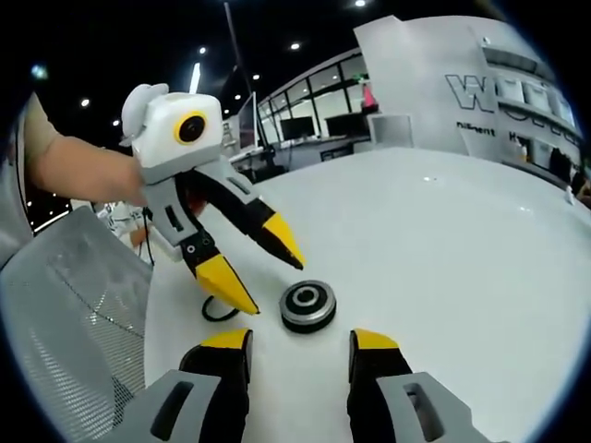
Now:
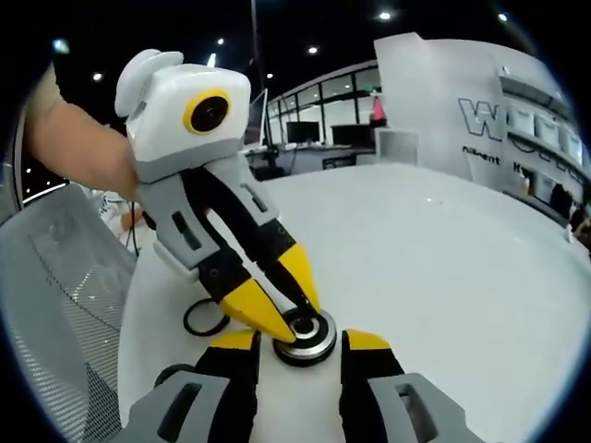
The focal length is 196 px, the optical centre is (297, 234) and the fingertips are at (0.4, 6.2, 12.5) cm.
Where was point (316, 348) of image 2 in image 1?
[317, 313]
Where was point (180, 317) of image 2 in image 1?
[198, 308]
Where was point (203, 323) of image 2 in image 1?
[219, 310]
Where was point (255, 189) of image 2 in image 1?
[239, 179]
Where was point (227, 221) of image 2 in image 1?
[221, 208]
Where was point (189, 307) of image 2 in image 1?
[206, 299]
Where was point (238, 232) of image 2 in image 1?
[231, 215]
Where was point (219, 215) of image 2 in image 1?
[214, 205]
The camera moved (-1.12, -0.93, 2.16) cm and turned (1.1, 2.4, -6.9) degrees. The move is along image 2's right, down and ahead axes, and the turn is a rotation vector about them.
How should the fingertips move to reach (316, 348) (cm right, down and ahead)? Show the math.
Match in image 1: (317, 313)
Lens distortion: too large to triangulate
Depth ≈ 10.2 cm
Right of the camera ≈ 1.1 cm
Down from the camera ≈ 6.8 cm
From the fingertips = (right, down, depth) - fingertips = (1.1, 6.8, 10.2) - (0.4, 6.2, 12.5) = (0.7, 0.6, -2.3) cm
Between the fingers? yes
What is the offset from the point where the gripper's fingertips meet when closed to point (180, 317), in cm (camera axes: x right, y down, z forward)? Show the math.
Match in image 1: (198, 308)
Lens distortion: too large to triangulate
Depth ≈ 14.3 cm
Right of the camera ≈ -10.6 cm
Down from the camera ≈ 7.5 cm
From the fingertips = (right, down, depth) - fingertips = (-10.6, 7.5, 14.3) - (0.4, 6.2, 12.5) = (-11.0, 1.3, 1.8) cm
Between the fingers? no
